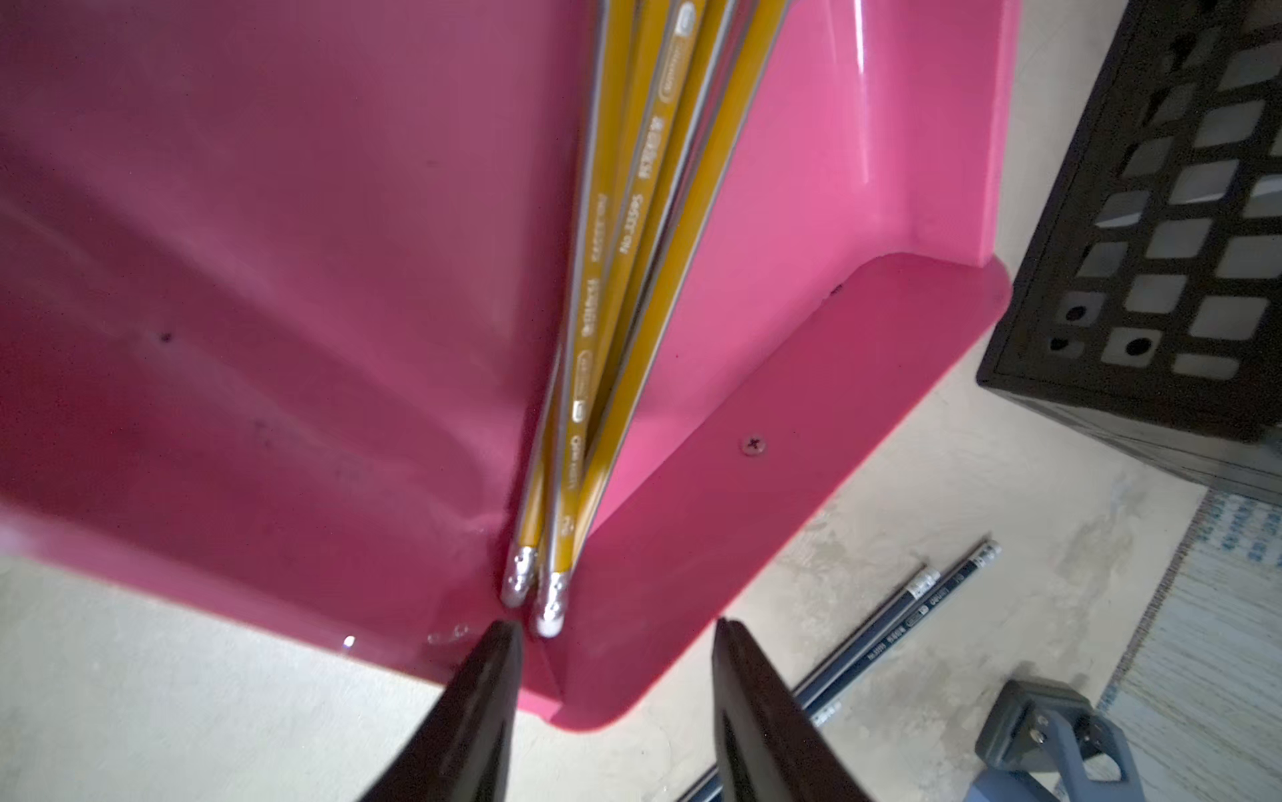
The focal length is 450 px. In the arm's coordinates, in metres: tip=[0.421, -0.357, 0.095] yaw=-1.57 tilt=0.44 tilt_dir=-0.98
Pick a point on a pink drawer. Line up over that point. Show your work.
Pink drawer: pixel (278, 278)
Spot straight below the gripper: (577, 548)
Error right in the picture ~ -0.061 m
Error up in the picture ~ 0.072 m
Picture right, in the arm's axes = (cos(yaw), sin(yaw)) = (cos(-1.57), sin(-1.57)) = (0.001, -1.000)
Picture up, in the arm's axes = (-sin(yaw), cos(yaw)) = (1.000, 0.001)
Move = error right * picture right + error up * picture up = -0.061 * (0.001, -1.000) + 0.072 * (1.000, 0.001) = (0.072, 0.061) m
Target = tip + move = (0.421, -0.357) + (0.072, 0.061) = (0.493, -0.296) m
Distance to move = sqrt(0.072**2 + 0.061**2) = 0.094 m
Lined up to begin with (within 0.02 m)? 0.094 >= 0.02, so no
